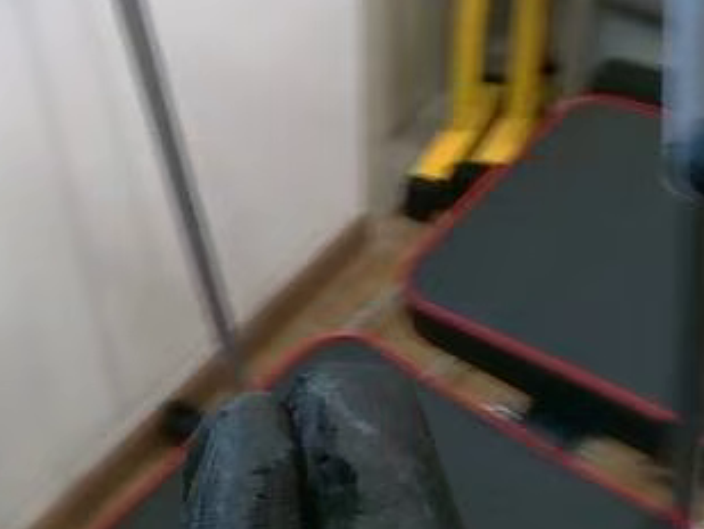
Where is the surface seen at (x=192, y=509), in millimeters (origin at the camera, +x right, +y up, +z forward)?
(-14, -22, 80)

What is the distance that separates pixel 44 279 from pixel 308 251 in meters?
0.431

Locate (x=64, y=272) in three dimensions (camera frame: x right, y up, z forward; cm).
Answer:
(-27.6, -0.8, 86.5)

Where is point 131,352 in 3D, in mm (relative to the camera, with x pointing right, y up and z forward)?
(-242, -97, 994)

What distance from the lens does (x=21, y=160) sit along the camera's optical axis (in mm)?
777

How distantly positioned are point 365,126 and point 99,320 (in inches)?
18.02

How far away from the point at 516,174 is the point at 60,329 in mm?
464

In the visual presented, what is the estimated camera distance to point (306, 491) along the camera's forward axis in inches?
3.04

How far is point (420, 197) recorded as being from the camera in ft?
4.460

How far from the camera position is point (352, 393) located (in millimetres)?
86

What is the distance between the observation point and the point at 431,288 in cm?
62.7

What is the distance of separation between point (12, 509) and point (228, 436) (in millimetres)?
939

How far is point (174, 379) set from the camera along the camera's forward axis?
1082 millimetres

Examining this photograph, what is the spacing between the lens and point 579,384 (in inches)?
22.10

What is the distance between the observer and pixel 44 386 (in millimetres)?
901

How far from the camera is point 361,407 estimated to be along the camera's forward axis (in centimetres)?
8.4
